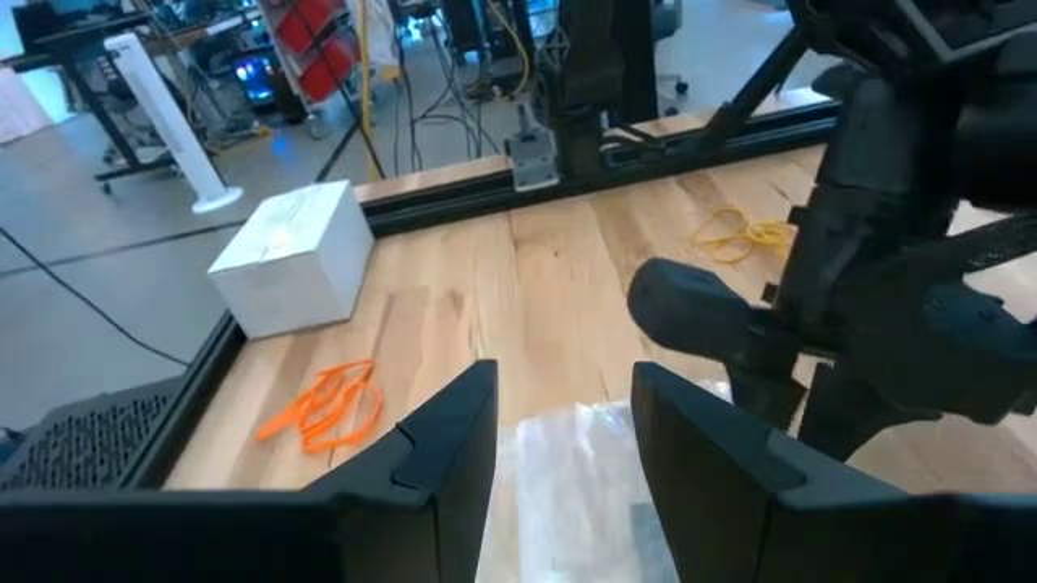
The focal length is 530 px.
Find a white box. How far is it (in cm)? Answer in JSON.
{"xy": [285, 272], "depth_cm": 45.9}
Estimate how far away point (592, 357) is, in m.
0.39
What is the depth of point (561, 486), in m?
0.31
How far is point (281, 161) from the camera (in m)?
3.43
